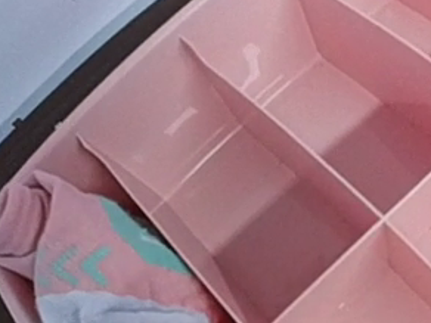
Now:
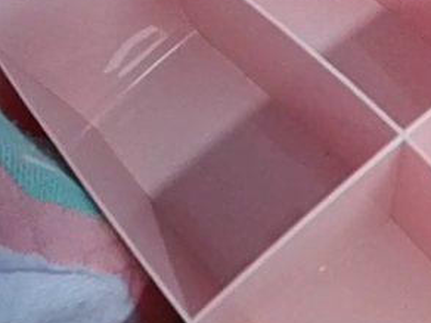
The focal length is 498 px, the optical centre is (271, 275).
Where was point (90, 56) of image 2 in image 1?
[164, 150]
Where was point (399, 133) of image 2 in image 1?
[380, 217]
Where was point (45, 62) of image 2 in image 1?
[132, 157]
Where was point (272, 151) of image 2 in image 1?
[302, 219]
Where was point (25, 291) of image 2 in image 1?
out of view
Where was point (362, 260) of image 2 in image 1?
[370, 298]
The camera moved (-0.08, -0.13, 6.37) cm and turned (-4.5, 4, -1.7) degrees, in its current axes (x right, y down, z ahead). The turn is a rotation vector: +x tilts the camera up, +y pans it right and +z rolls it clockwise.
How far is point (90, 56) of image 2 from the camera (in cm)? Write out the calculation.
Match in image 1: (164, 150)
Lens distortion: too large to triangulate
Depth ≈ 16.1 cm
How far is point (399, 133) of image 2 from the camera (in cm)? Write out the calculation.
Match in image 1: (380, 217)
Lens distortion: too large to triangulate
Depth ≈ 9.8 cm
